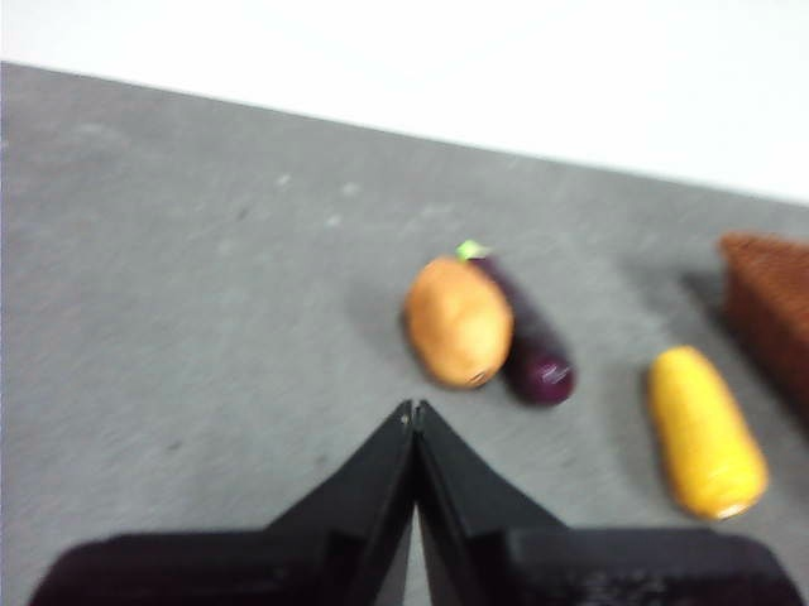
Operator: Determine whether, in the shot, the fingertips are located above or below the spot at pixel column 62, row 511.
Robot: In the shot, the fingertips are above the spot at pixel column 62, row 511.
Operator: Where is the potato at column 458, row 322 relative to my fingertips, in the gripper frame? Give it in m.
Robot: You'd move 0.027 m to the right, 0.061 m down and 0.207 m forward.
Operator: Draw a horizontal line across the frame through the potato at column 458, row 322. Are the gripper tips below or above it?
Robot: In the frame, the gripper tips are below the potato at column 458, row 322.
